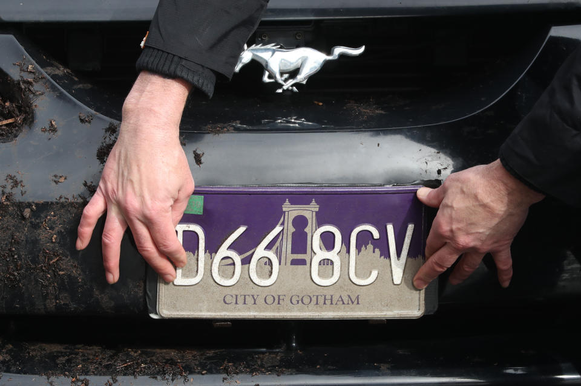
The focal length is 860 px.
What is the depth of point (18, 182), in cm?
98.8
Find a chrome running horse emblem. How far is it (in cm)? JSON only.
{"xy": [290, 62], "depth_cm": 101.5}
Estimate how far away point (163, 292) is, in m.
0.986
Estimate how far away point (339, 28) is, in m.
1.046
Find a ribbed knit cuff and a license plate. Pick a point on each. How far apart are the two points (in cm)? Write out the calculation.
Ribbed knit cuff: pixel (177, 69), depth ≈ 94.4 cm
License plate: pixel (299, 255), depth ≈ 96.8 cm
Offset in the image plane ≈ 24.7 cm
Depth offset = 96.8 - 94.4 = 2.4 cm
Straight-line distance = √(offset in the image plane² + depth offset²) = √(24.7² + 2.4²) = 24.8 cm
